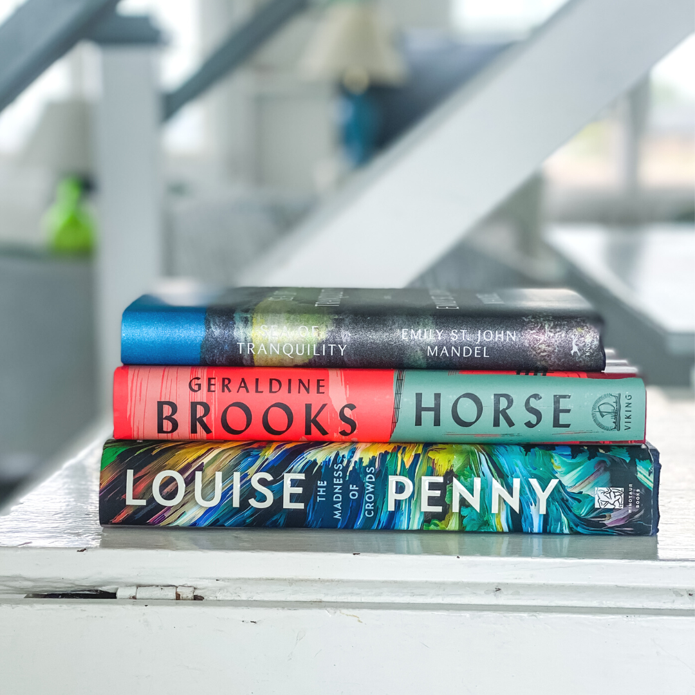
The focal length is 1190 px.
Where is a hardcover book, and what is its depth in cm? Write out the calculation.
Pixel: (383, 486)
Edges: (103, 481), (654, 490)
Apparent size = sqrt((654 - 103)^2 + (490 - 481)^2) = 551 px
True size: about 24.2 cm
Distance = focal length * true size / apparent size = 1190 * 24.2 / 551 = 52.3 cm
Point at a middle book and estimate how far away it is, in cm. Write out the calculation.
Pixel: (380, 407)
Edges: (113, 403), (643, 407)
Apparent size = sqrt((643 - 113)^2 + (407 - 403)^2) = 530 px
True size: about 23.4 cm
Distance = focal length * true size / apparent size = 1190 * 23.4 / 530 = 52.5 cm
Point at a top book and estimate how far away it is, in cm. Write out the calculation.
Pixel: (364, 329)
Edges: (124, 329), (597, 332)
Apparent size = sqrt((597 - 124)^2 + (332 - 329)^2) = 473 px
True size: about 21.1 cm
Distance = focal length * true size / apparent size = 1190 * 21.1 / 473 = 53.1 cm
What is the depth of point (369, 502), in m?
0.527
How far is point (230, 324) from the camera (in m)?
0.531
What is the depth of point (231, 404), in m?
0.526
